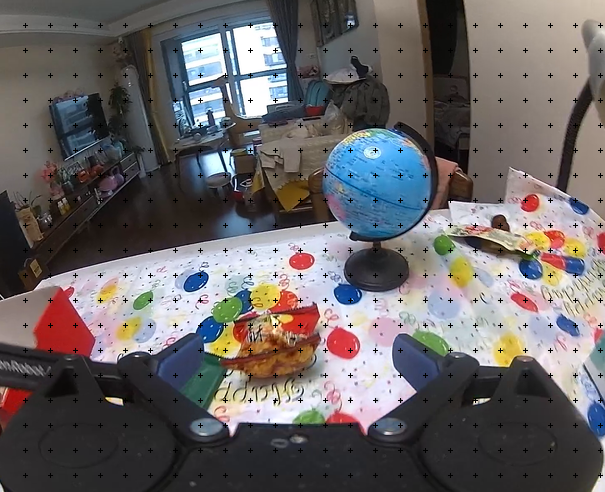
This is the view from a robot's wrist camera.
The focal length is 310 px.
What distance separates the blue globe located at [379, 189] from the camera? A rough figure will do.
32 cm

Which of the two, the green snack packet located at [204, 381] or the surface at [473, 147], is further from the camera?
the surface at [473, 147]

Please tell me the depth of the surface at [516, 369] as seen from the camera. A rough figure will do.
7 cm

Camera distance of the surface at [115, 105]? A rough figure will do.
348 cm

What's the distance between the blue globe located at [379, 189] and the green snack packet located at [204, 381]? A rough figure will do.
28 cm

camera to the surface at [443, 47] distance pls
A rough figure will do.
369 cm

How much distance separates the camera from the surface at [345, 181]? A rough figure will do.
34 cm

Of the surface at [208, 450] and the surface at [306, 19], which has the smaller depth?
the surface at [208, 450]

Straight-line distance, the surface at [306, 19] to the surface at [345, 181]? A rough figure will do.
460 cm

